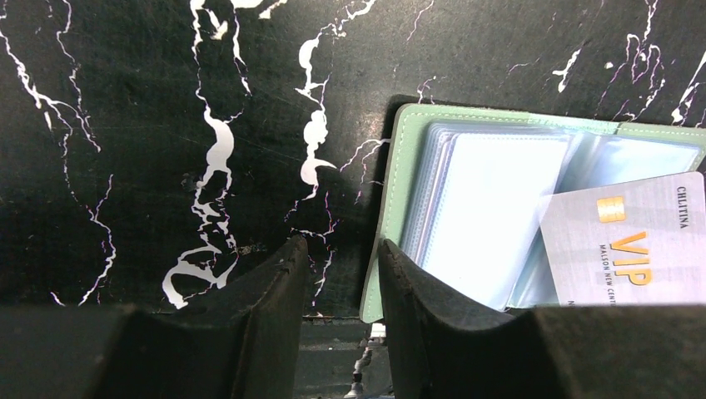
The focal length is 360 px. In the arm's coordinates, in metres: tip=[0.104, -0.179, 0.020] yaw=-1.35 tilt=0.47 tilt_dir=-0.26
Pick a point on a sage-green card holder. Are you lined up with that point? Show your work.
Sage-green card holder: at (420, 116)
Spot straight below the gripper: (337, 238)
Offset right in the picture ~ 0.030 m
Offset up in the picture ~ 0.052 m
Picture right, in the arm's axes = (cos(yaw), sin(yaw)) = (cos(-1.35), sin(-1.35)) = (0.219, -0.976)
Picture up, in the arm's axes = (-sin(yaw), cos(yaw)) = (0.976, 0.219)
Move = offset right * picture right + offset up * picture up = 0.030 * (0.219, -0.976) + 0.052 * (0.976, 0.219) = (0.057, -0.018) m
New position = tip + move = (0.104, -0.179) + (0.057, -0.018) = (0.161, -0.197) m
Length of the move = sqrt(0.057**2 + (-0.018)**2) = 0.060 m
Lined up (within 0.02 m)? 0.060 >= 0.02, so no
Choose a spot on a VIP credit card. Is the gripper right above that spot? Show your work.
VIP credit card: at (623, 230)
Spot straight below the gripper: (337, 238)
Offset right in the picture ~ 0.103 m
Offset up in the picture ~ 0.013 m
Picture right, in the arm's axes = (cos(yaw), sin(yaw)) = (cos(-1.35), sin(-1.35)) = (0.219, -0.976)
Picture up, in the arm's axes = (-sin(yaw), cos(yaw)) = (0.976, 0.219)
Move = offset right * picture right + offset up * picture up = 0.103 * (0.219, -0.976) + 0.013 * (0.976, 0.219) = (0.035, -0.098) m
New position = tip + move = (0.104, -0.179) + (0.035, -0.098) = (0.139, -0.277) m
Length of the move = sqrt(0.035**2 + (-0.098)**2) = 0.104 m
Lined up (within 0.02 m)? 0.104 >= 0.02, so no
